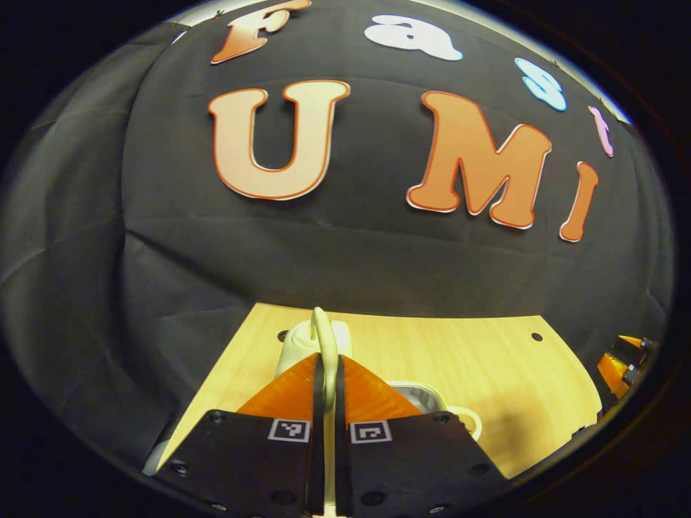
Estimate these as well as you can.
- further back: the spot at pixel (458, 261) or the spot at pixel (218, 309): the spot at pixel (218, 309)
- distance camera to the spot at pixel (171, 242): 52.5 cm
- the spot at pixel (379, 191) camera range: 47.6 cm
